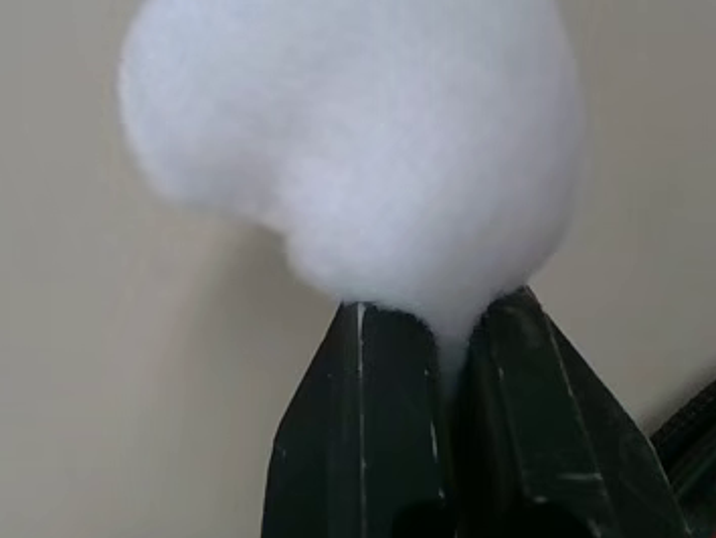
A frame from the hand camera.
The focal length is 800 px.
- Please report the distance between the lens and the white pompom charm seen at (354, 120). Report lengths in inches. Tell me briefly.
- 2.9 in from the camera.
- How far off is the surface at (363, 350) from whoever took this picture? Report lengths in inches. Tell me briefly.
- Roughly 2.7 in.
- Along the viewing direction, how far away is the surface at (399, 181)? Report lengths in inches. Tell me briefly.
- 2.8 in, roughly.
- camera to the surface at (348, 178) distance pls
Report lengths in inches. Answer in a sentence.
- The camera is 2.9 in from the surface at (348, 178).
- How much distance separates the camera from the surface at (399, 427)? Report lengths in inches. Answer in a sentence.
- It's 2.6 in away.
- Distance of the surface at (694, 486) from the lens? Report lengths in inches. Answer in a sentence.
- The camera is 5.0 in from the surface at (694, 486).
